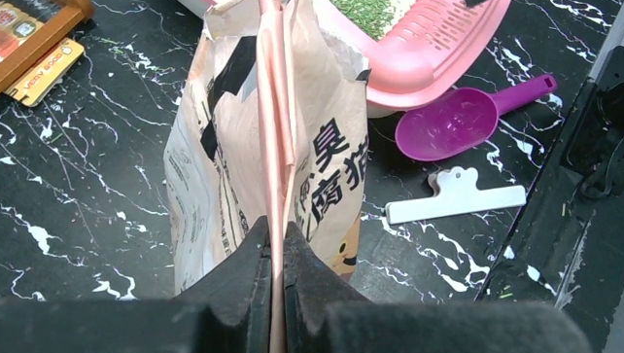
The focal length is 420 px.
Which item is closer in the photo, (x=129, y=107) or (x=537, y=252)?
(x=129, y=107)

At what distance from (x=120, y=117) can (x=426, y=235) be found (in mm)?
316

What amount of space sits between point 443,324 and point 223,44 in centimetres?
18.0

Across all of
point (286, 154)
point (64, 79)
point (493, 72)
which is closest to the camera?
point (286, 154)

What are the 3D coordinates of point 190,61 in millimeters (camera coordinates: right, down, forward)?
(-127, -119, 428)

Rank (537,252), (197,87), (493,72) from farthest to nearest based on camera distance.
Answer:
(493,72) → (537,252) → (197,87)

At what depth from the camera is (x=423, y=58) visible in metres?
0.360

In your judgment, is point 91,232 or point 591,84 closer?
point 91,232

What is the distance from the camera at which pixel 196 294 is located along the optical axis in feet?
0.262

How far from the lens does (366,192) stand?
41.6 cm

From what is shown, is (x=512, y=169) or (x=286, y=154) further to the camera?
(x=512, y=169)

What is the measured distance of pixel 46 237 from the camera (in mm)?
343

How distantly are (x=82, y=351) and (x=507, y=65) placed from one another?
0.556 m

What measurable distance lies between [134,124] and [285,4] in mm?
311

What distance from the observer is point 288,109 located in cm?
12.1

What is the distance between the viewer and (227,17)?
0.196 m

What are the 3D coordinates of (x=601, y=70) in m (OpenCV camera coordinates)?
(0.352, -0.129, 0.533)

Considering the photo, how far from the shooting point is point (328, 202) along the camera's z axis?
0.226m

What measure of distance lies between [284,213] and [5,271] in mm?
331

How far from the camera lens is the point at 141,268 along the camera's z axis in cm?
35.0

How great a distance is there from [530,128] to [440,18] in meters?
0.178

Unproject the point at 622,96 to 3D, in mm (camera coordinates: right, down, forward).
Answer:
(331, -85, 468)

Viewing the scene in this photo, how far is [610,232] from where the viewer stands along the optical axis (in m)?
0.453
